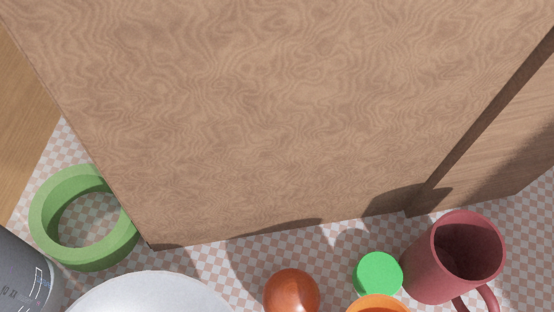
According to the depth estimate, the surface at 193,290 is 48 cm from the camera.
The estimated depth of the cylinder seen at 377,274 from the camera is 51 cm.
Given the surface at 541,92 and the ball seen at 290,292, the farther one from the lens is the ball seen at 290,292.
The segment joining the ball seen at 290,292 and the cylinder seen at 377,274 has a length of 10 cm.
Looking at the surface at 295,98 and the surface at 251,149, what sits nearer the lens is the surface at 295,98.
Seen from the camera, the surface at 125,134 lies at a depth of 30 cm.
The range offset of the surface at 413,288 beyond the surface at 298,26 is 26 cm.
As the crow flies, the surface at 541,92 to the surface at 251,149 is 20 cm.
